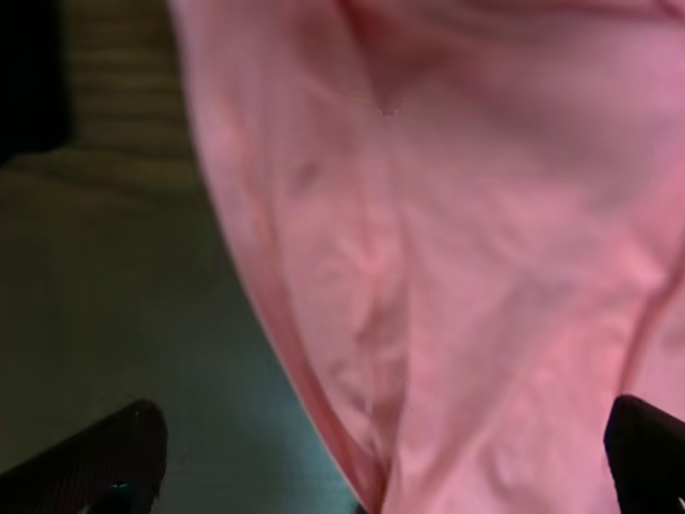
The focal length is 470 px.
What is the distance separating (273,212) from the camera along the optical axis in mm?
216

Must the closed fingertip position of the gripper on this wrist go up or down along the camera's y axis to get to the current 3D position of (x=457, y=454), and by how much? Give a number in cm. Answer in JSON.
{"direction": "down", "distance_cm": 6.3}

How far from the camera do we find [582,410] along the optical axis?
0.215 meters

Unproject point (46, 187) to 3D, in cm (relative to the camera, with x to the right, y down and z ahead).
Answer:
(-13.7, -3.2, 22.5)

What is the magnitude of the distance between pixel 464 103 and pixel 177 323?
168mm

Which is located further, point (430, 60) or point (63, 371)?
point (63, 371)

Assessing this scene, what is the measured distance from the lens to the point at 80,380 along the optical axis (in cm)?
23.7

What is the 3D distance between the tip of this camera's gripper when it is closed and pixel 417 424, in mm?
140

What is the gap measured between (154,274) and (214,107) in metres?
0.083

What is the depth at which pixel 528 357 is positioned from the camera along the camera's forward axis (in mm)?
214

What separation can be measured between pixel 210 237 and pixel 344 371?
0.089m

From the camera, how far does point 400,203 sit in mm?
210

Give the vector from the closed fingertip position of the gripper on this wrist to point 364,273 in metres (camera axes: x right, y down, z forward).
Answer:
(0.004, -0.026, 0.121)

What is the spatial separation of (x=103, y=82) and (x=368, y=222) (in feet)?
0.443

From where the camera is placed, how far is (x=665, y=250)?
0.661 ft

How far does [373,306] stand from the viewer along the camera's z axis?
0.218m

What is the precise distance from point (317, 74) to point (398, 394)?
0.152m

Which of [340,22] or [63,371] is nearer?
[340,22]

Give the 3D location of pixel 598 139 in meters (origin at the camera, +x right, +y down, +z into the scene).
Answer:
(0.114, -0.053, 0.198)

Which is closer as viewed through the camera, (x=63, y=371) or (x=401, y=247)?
(x=401, y=247)

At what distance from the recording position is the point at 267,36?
0.206 m

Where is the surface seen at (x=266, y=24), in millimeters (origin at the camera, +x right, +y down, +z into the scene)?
(-33, -102, 206)

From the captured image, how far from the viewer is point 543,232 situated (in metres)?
0.206

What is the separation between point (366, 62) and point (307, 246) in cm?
8.6

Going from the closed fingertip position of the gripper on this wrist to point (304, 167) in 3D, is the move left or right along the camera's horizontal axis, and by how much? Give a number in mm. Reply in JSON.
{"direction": "left", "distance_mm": 23}
